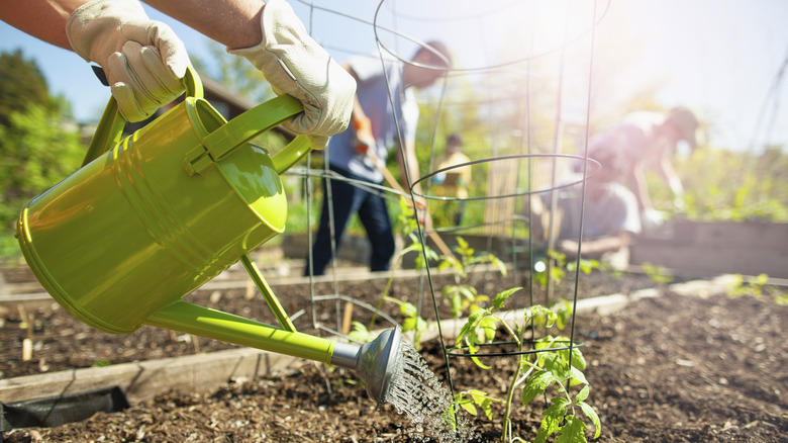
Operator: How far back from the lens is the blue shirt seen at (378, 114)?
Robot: 91.6 in
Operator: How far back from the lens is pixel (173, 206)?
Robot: 30.9 in
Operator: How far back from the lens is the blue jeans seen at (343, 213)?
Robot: 86.4 in
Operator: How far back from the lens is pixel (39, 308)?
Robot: 73.9 in
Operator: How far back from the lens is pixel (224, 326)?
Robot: 32.8 in
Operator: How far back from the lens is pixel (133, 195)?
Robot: 31.1 in
